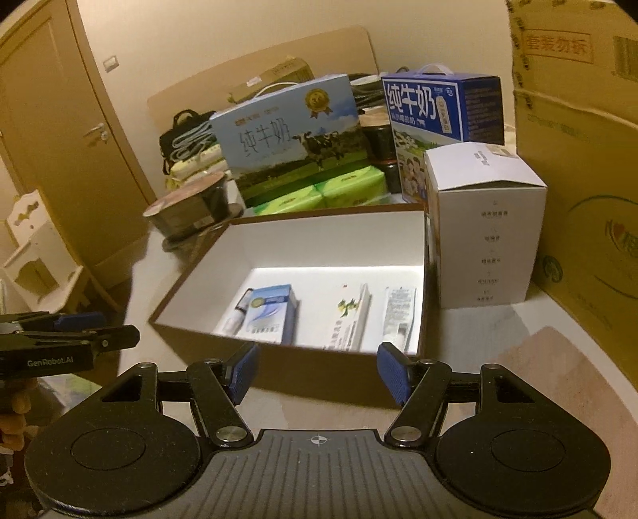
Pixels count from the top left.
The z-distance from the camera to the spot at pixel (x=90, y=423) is 4.8 cm.
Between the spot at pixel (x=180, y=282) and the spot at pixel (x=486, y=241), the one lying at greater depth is the spot at pixel (x=180, y=282).
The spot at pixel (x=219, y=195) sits 59.1 cm from the camera.
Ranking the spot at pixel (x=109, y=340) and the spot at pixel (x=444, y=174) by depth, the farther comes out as the spot at pixel (x=444, y=174).
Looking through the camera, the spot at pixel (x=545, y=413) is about 5.4 cm away.
